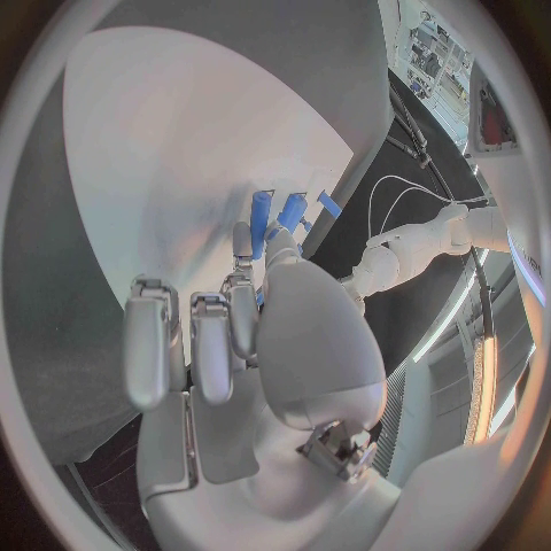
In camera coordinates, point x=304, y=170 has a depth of 161 mm.
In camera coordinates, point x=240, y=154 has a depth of 90 mm.
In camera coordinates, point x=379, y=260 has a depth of 307 mm.
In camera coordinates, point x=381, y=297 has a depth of 797 mm.
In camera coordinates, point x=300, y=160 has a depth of 142 mm.
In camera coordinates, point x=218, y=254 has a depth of 143 mm.
